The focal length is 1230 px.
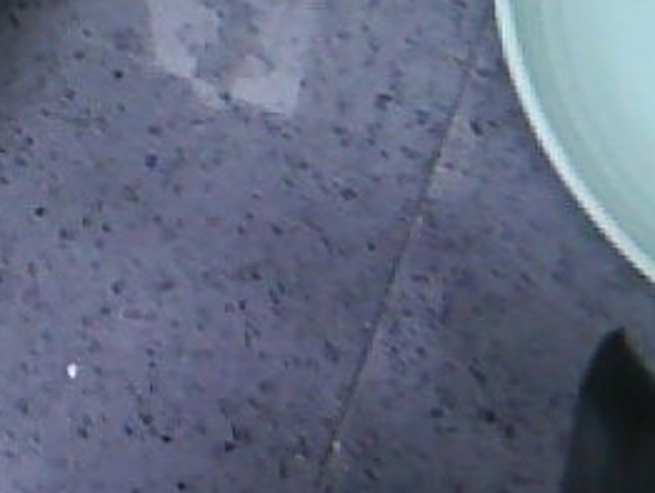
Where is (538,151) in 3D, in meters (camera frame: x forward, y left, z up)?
(0.293, -0.048, 0.022)

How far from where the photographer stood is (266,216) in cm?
28.3

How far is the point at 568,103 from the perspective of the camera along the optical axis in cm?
28.2

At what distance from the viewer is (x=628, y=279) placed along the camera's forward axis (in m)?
0.289

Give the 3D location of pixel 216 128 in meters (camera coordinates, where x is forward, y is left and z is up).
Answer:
(0.286, 0.026, 0.027)

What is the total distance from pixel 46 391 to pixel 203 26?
93 millimetres

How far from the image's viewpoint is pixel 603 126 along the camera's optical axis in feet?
0.941

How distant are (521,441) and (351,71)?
0.300ft

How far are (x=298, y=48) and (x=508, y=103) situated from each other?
51 millimetres

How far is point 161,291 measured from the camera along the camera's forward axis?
278 mm

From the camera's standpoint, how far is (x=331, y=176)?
0.940 ft

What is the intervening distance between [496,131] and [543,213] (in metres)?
0.022

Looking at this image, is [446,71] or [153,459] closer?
[153,459]

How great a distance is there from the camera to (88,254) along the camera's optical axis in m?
0.277

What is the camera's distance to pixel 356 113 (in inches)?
11.41

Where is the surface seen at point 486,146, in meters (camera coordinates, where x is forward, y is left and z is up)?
(0.292, -0.037, 0.023)

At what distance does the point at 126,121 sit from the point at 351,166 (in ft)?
0.176

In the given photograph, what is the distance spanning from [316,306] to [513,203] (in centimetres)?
5.1

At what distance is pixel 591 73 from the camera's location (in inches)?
11.40
